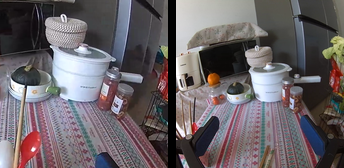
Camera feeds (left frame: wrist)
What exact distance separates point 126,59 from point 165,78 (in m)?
0.278

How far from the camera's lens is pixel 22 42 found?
68.4 centimetres

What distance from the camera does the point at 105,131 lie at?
496mm

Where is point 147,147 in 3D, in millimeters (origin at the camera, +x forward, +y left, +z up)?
(459, -219, -189)

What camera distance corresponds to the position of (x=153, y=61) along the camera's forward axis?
1491 mm

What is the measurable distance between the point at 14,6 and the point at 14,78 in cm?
32.6

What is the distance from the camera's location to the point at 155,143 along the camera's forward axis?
0.643 m

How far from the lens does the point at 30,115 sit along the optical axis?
1.568ft

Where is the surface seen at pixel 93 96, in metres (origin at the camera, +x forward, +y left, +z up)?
(0.617, -0.039, -0.049)

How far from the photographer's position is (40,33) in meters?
0.731

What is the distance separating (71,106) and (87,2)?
600 millimetres

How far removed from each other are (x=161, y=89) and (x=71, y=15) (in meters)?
0.648

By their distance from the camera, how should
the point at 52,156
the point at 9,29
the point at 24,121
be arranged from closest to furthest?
the point at 52,156, the point at 24,121, the point at 9,29

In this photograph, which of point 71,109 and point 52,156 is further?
point 71,109

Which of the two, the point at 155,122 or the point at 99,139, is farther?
the point at 155,122

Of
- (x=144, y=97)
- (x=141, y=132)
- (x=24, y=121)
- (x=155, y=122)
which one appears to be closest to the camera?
(x=24, y=121)

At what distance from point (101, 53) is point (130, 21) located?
25.8cm

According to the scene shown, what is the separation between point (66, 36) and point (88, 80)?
0.182 metres

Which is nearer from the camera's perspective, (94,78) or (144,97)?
(94,78)

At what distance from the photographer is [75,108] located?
58.0cm

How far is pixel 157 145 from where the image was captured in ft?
2.088

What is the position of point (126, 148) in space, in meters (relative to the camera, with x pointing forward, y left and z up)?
(0.446, -0.141, -0.184)

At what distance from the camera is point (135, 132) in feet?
1.720
